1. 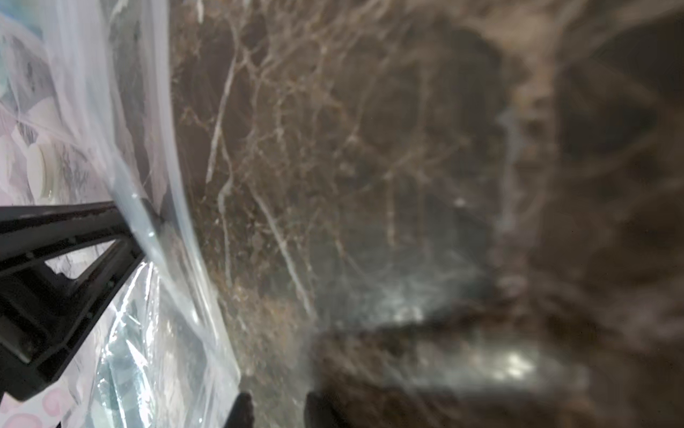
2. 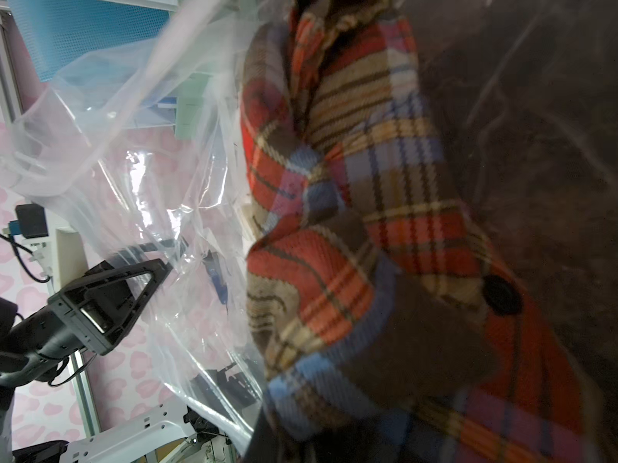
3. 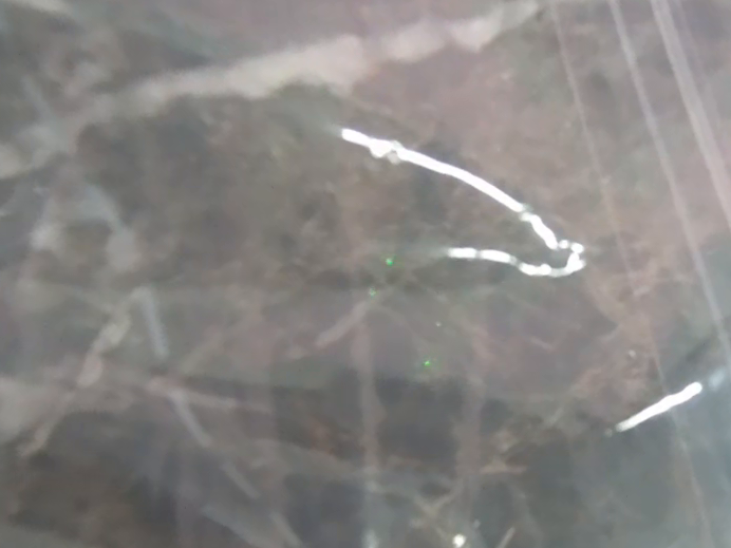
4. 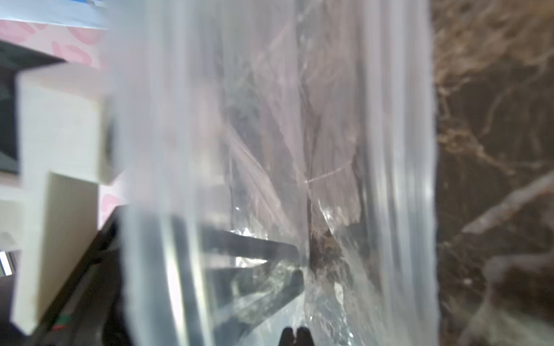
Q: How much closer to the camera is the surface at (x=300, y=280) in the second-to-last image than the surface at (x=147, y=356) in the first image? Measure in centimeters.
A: 8.8 cm.
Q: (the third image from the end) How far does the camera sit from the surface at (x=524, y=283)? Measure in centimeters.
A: 12.3 cm.
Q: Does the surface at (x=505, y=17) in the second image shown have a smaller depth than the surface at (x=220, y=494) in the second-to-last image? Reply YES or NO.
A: NO.
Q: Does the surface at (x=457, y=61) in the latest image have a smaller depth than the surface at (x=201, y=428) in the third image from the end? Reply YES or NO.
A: YES.
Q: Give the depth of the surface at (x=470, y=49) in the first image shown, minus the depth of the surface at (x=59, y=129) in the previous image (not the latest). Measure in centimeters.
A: -3.5 cm.
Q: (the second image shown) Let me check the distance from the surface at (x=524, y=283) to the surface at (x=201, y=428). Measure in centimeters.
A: 51.3 cm.
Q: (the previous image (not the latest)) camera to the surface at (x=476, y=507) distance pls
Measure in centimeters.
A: 8.9 cm.
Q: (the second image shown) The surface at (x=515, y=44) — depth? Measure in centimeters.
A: 11.3 cm.
